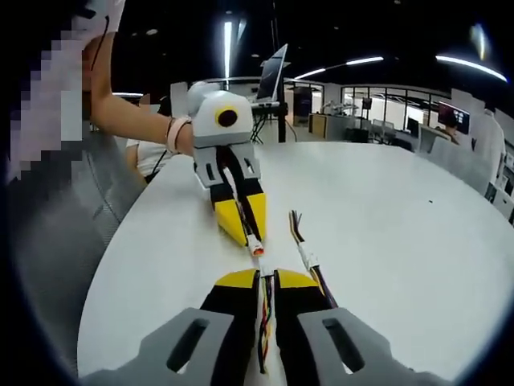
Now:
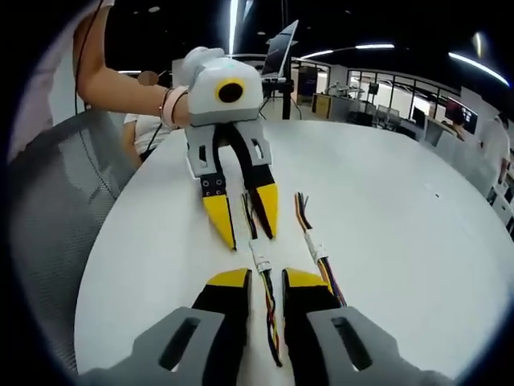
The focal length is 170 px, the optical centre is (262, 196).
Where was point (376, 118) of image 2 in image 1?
[372, 133]
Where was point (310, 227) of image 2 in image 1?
[303, 240]
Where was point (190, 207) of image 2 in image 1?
[193, 225]
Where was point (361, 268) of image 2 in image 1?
[352, 274]
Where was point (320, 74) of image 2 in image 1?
[314, 93]
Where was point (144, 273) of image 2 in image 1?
[151, 283]
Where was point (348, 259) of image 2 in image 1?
[340, 266]
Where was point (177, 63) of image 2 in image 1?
[176, 87]
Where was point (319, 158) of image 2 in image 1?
[312, 177]
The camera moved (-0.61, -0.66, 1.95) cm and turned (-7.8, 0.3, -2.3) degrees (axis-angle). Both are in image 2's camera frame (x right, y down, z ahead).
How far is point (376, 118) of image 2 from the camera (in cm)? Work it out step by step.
Match in image 1: (372, 133)
Lens distortion: too large to triangulate
Depth ≈ 333.2 cm
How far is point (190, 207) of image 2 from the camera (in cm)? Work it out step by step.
Match in image 1: (193, 225)
Lens distortion: small
Without the rotation = (193, 225) rotated by (7.8, -0.3, 2.3) degrees = (192, 199)
Parallax in y = 199 - 207 = -8 px, too small to triangulate
Depth ≈ 19.1 cm
